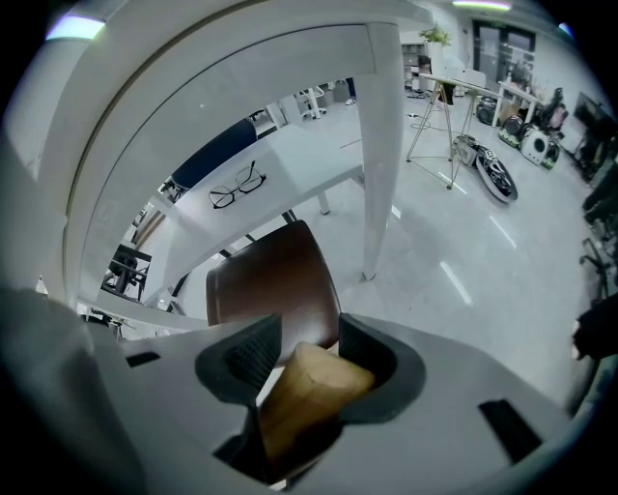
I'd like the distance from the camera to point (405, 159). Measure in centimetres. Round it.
97 centimetres
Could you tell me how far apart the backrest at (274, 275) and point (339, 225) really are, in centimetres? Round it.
61 centimetres
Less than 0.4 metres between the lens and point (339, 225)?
no
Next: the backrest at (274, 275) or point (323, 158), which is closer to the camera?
point (323, 158)
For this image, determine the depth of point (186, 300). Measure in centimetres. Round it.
99 centimetres
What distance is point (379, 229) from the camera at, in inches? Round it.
12 inches
